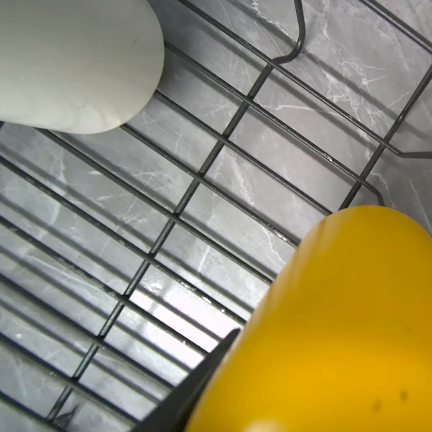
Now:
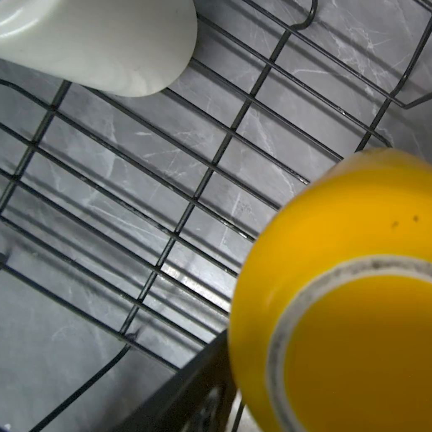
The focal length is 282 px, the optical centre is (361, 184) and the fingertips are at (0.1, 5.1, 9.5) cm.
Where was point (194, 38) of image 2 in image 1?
[160, 68]
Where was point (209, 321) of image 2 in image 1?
[161, 394]
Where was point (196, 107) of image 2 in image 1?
[158, 147]
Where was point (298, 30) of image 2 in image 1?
[281, 64]
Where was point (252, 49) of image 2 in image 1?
[228, 84]
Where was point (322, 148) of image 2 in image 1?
[305, 198]
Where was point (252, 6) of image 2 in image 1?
[230, 35]
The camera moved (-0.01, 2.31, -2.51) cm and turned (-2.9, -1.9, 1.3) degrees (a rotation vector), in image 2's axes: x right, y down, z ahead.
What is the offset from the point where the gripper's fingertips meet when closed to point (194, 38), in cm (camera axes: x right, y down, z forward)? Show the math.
In image 1: (160, 68)
Lens distortion: small
With the camera's turn undone = (160, 68) rotated by (2.9, 1.9, -1.3) degrees = (167, 58)
Parallax in x = 167 - 194 = -27 px
Pixels from centre = 167 - 361 = -194 px
Depth = (focal length * move right - pixels from centre * move ahead) / parallax = (282 * (-0.01) - (-194) * (-2.51)) / (-27) = (-2.82 - 486.94) / (-27) = -489.76 / (-27) = 18.1 cm
Right of the camera ~ -10.8 cm
Down from the camera ~ -8.8 cm
From the fingertips = (right, down, depth) - fingertips = (-10.8, -8.8, 18.1) - (0.1, 5.1, 9.5) = (-10.9, -13.9, 8.6) cm
Between the fingers? no
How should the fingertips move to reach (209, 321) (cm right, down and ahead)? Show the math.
In image 1: (161, 394)
Lens distortion: small
With the camera's turn undone = (161, 394) rotated by (2.9, 1.9, -1.3) degrees = (186, 372)
Parallax in y = 372 - 321 = 51 px
Pixels from centre = 372 - 184 = 188 px
Depth = (focal length * move down - pixels from centre * move ahead) / parallax = (282 * 2.31 - 188 * (-2.51)) / 51 = (651.42 - (-471.88)) / 51 = 1123.3 / 51 = 22.0 cm
Right of the camera ~ -12.0 cm
Down from the camera ~ 10.1 cm
From the fingertips = (right, down, depth) - fingertips = (-12.0, 10.1, 22.0) - (0.1, 5.1, 9.5) = (-12.1, 5.0, 12.5) cm
Between the fingers? no
